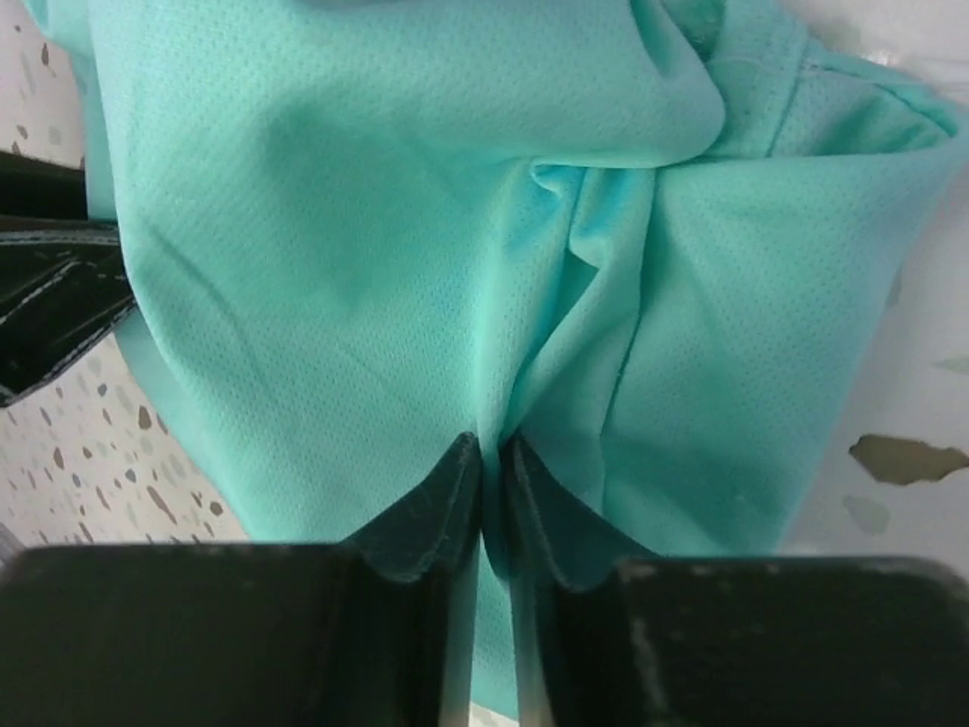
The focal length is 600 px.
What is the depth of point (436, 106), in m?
0.109
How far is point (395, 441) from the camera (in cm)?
15.1
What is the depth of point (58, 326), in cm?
20.4
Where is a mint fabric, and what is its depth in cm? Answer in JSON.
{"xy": [607, 227], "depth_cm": 11.7}
